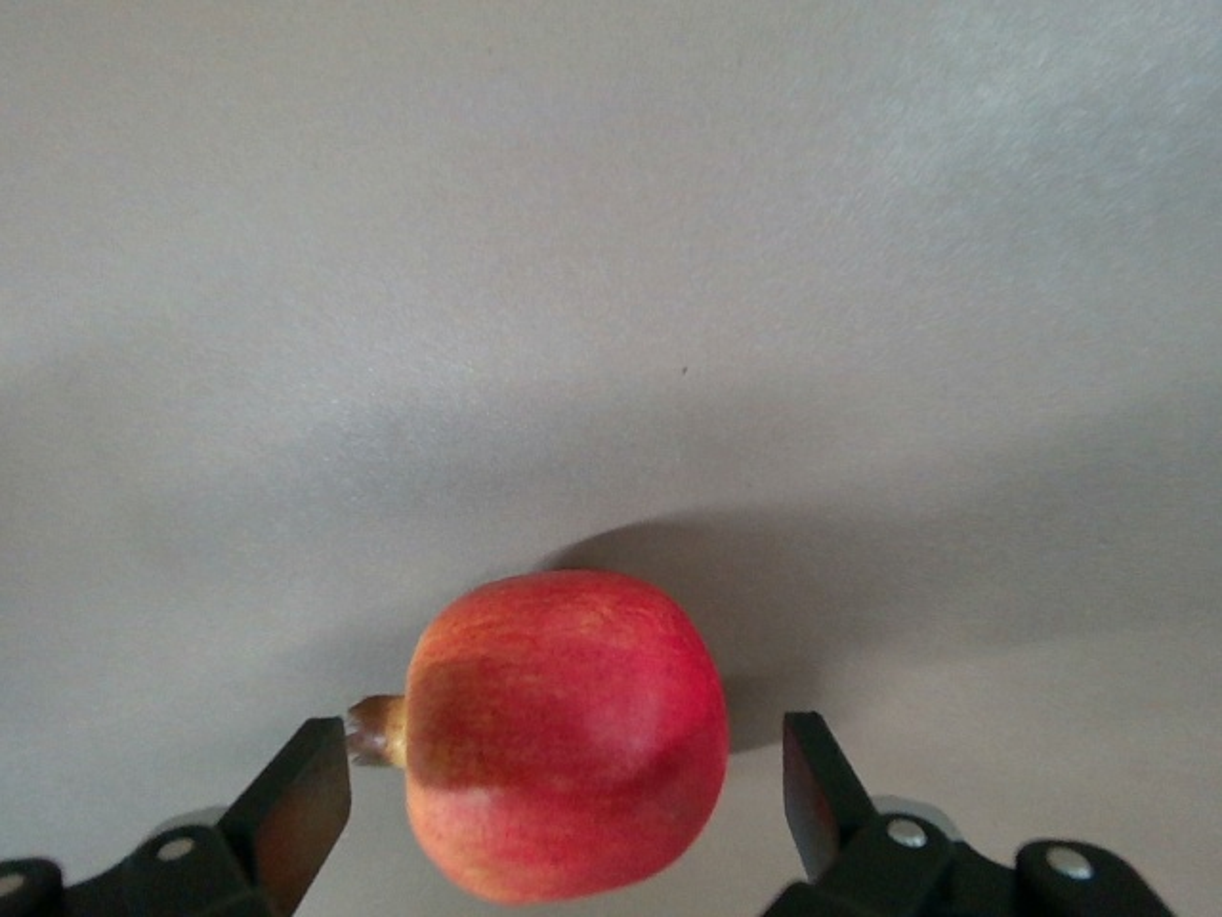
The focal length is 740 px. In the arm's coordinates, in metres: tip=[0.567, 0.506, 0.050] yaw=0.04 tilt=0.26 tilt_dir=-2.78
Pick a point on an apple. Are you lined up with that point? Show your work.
Apple: pixel (562, 738)
Spot straight below the gripper: (567, 730)
Gap right in the image ≈ 0.003 m
Gap up in the image ≈ 0.007 m
Image right, in the arm's axes = (cos(yaw), sin(yaw)) = (cos(0.04), sin(0.04)) = (0.999, 0.040)
Image up, in the arm's axes = (-sin(yaw), cos(yaw)) = (-0.040, 0.999)
Move = gap right × image right + gap up × image up = 0.003 × (0.999, 0.040) + 0.007 × (-0.040, 0.999) = (0.003, 0.007) m
Goal = tip + move = (0.567, 0.506) + (0.003, 0.007) = (0.570, 0.513) m
Distance to move = √(0.003² + 0.007²) = 0.008 m
Lined up (within 0.02 m)? 0.008 < 0.02, so yes
